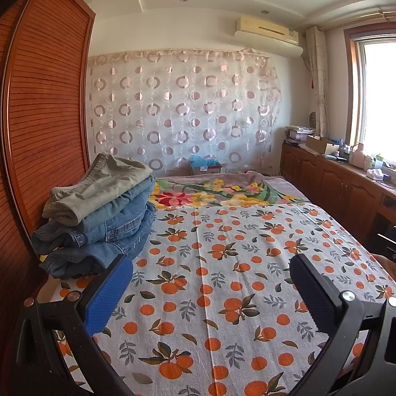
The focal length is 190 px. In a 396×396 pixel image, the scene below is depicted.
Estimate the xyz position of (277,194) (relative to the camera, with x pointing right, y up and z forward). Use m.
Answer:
(0.565, 0.023, 1.265)

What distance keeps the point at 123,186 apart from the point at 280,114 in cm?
238.8

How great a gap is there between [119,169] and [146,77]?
191.6cm

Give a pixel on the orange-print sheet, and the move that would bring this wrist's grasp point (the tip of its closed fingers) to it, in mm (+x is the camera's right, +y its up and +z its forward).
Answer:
(231, 238), offset (65, -51, 281)

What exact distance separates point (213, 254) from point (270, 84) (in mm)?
2336

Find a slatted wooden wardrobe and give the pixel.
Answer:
(41, 121)

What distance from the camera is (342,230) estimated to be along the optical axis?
412 mm

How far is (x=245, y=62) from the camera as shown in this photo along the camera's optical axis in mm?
1762

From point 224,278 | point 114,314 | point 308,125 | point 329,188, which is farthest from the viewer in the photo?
point 308,125

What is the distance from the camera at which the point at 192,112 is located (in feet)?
6.494

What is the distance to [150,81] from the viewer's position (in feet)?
5.801

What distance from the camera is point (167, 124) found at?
200.1 cm

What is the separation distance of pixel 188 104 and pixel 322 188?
1.689 m

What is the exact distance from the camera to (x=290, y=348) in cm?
16.8

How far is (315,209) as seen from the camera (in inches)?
20.77

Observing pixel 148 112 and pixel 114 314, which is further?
pixel 148 112

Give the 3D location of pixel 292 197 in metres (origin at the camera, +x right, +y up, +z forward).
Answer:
(0.682, 0.012, 1.248)

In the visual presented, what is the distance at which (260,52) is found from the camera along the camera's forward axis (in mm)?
1725
